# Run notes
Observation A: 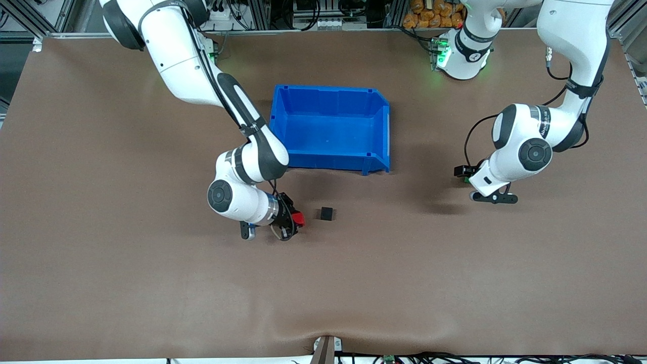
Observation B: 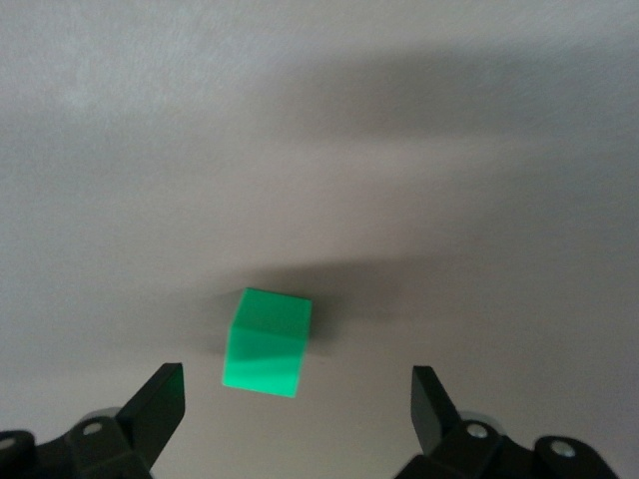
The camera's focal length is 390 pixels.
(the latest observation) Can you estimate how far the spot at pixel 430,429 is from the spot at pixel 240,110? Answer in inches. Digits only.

5.5

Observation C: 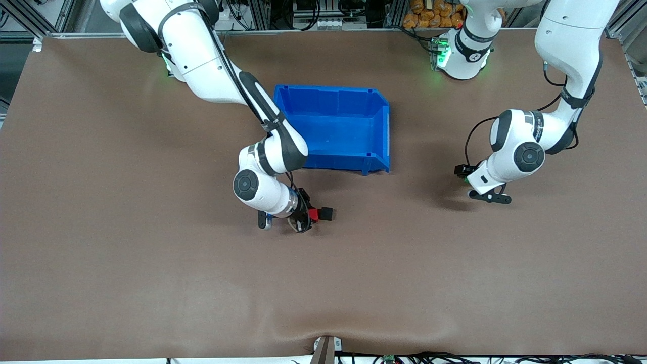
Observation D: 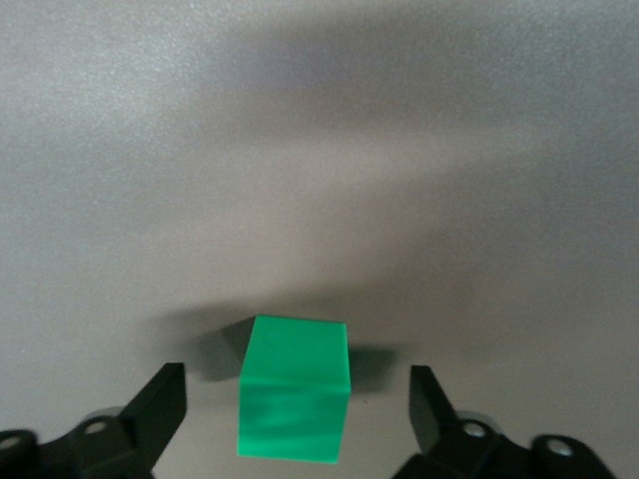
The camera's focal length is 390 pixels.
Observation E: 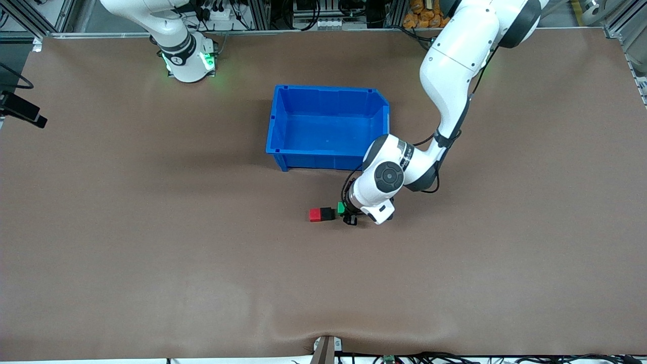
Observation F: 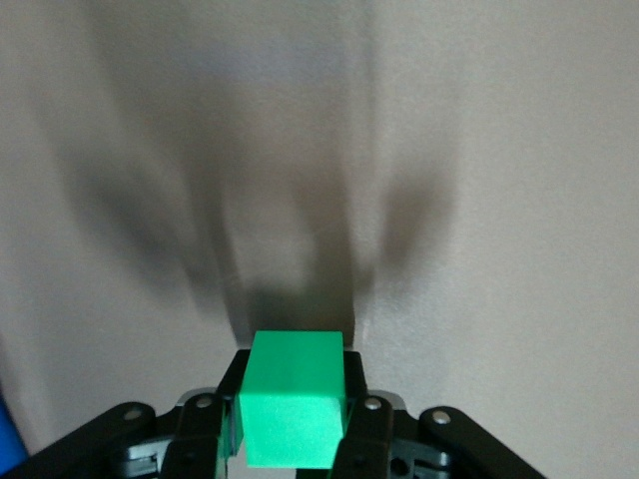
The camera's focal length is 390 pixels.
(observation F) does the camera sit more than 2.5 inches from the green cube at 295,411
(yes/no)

Yes.

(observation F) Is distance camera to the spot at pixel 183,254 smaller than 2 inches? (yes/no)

No.

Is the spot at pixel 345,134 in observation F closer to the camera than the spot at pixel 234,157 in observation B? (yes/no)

Yes.

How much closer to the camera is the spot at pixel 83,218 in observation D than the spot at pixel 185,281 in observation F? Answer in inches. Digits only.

0.8

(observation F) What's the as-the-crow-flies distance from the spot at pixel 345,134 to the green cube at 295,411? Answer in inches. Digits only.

3.5

